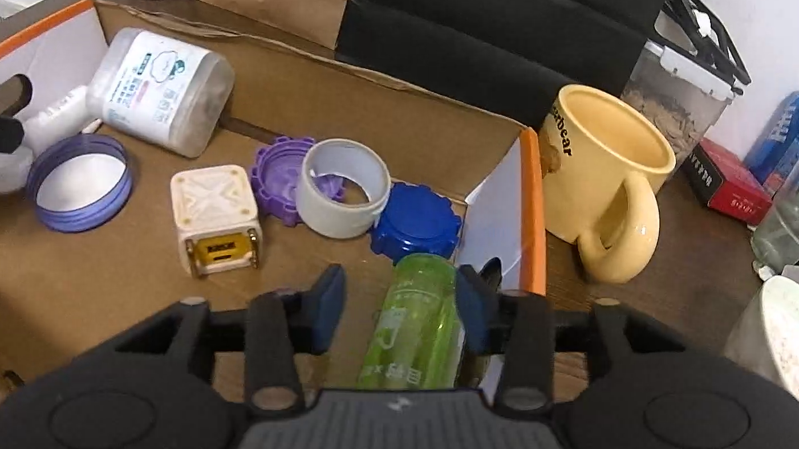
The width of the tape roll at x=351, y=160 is 0.043 meters.
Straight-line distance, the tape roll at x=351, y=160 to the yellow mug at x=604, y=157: 0.147 meters.
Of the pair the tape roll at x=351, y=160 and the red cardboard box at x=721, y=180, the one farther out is the red cardboard box.
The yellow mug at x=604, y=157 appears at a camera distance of 0.231 meters.
